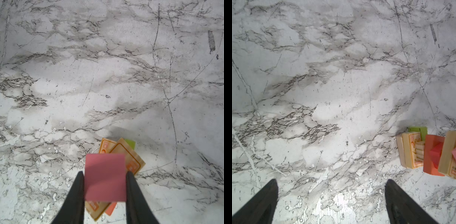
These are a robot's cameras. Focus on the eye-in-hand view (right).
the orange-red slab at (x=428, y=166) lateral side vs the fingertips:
right
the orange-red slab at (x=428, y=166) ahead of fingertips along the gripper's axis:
8 cm
